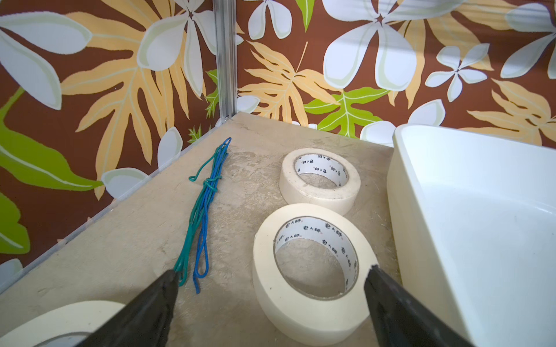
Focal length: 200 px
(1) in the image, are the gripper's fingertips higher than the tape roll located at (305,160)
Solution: no
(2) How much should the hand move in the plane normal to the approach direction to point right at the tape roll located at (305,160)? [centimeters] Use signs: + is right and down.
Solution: (5.0, 4.3)
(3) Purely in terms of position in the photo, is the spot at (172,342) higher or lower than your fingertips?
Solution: lower
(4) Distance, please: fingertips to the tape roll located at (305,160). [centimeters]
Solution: 23.9
